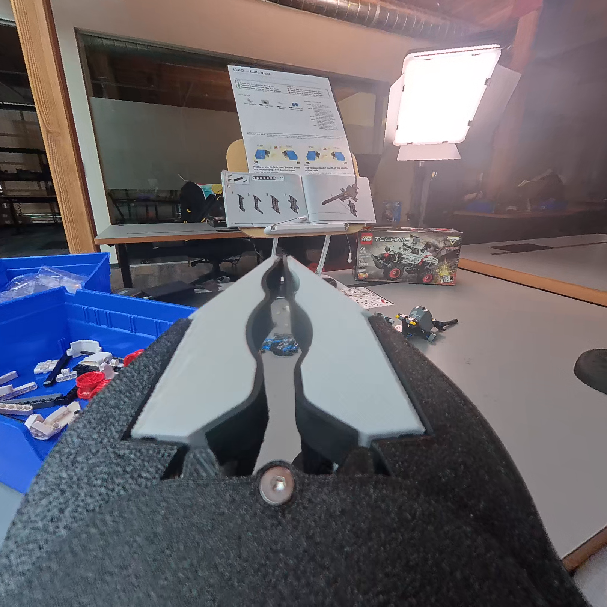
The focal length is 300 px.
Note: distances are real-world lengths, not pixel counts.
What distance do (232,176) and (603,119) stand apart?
194.26 inches

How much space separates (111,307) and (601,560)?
0.56m

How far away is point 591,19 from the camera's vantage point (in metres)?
3.21

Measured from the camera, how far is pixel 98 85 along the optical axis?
298.7 cm

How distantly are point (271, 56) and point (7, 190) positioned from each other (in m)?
3.31

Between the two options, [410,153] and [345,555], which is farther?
[410,153]

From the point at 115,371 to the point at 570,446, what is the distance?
531mm

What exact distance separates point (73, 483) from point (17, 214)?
4615 mm

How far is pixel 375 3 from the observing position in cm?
299.6

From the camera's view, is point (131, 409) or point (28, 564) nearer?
point (28, 564)

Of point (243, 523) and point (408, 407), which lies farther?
point (408, 407)

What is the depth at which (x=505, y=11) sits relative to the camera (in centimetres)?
371.2

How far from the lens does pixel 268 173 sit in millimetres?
695

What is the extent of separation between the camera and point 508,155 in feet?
12.04

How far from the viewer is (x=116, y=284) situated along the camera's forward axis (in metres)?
3.00

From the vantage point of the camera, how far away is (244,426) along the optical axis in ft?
0.23

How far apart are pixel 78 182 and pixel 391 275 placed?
7.937ft

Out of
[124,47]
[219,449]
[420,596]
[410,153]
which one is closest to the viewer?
[420,596]

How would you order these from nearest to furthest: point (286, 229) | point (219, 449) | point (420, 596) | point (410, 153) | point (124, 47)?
point (420, 596) < point (219, 449) < point (286, 229) < point (410, 153) < point (124, 47)

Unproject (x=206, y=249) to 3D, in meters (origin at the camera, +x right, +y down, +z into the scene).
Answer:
(-0.655, -0.365, 1.974)

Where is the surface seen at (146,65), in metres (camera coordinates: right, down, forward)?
(-1.700, -2.572, 3.081)

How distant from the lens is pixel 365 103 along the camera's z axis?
14.377 feet

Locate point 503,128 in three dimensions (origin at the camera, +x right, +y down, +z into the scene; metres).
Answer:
(2.361, -2.091, 3.625)
